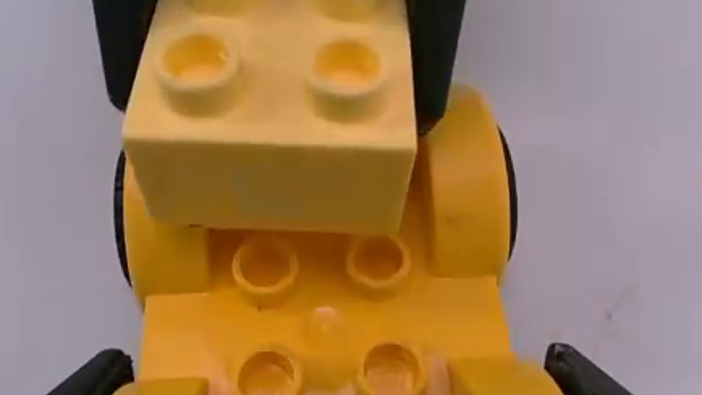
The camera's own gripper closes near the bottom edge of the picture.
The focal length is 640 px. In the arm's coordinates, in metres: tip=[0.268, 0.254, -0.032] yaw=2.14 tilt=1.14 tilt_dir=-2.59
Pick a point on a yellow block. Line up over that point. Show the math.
Yellow block: at (269, 118)
Spot straight below the gripper: (334, 384)
Gap right in the image ≈ -0.009 m
Gap up in the image ≈ 0.015 m
Image right, in the arm's axes = (cos(yaw), sin(yaw)) = (cos(2.14), sin(2.14)) = (-0.539, 0.842)
Image up, in the arm's axes = (-sin(yaw), cos(yaw)) = (-0.842, -0.539)
Move = gap right × image right + gap up × image up = -0.009 × (-0.539, 0.842) + 0.015 × (-0.842, -0.539) = (-0.008, -0.016) m
New position = tip + move = (0.268, 0.254) + (-0.008, -0.016) = (0.260, 0.238) m
Length of the move = √((-0.008)² + (-0.016)²) = 0.018 m
Lined up to begin with (within 0.02 m)? 0.018 < 0.02, so yes
